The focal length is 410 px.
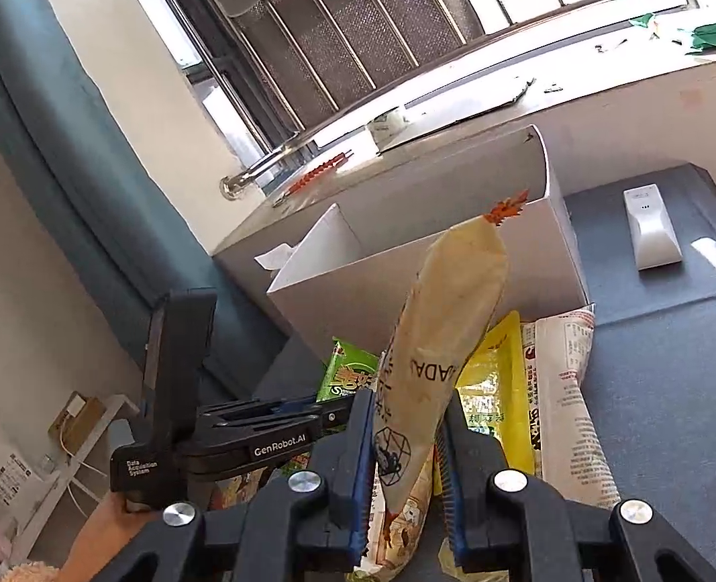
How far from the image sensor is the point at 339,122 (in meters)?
1.035

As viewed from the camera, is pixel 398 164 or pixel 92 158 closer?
pixel 398 164

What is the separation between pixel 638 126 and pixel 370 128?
1.855 feet

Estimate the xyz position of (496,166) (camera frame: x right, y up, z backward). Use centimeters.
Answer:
(15.6, 14.5, -44.1)

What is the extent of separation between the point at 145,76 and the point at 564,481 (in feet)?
3.617

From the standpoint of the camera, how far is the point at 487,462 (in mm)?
80

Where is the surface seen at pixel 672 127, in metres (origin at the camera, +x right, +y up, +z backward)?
(0.377, 0.204, -0.367)

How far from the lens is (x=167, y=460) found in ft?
0.597

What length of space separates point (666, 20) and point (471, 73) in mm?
507

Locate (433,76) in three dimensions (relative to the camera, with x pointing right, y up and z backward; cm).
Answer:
(17.1, 52.3, -89.7)

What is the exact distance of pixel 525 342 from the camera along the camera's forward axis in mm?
251

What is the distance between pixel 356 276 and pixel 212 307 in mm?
161

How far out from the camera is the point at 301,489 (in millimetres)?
74

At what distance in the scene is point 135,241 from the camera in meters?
0.708

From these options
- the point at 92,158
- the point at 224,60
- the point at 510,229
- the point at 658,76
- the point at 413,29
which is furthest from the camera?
the point at 224,60

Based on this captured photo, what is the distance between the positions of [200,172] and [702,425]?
1.034 meters

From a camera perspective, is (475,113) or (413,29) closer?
(475,113)

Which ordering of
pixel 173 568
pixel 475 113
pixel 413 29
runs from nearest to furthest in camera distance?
pixel 173 568, pixel 475 113, pixel 413 29

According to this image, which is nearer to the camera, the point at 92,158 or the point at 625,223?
the point at 625,223

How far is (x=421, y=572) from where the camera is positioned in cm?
21.7

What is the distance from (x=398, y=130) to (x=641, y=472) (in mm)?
770

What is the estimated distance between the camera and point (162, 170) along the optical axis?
839mm

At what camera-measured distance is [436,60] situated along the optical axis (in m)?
0.838
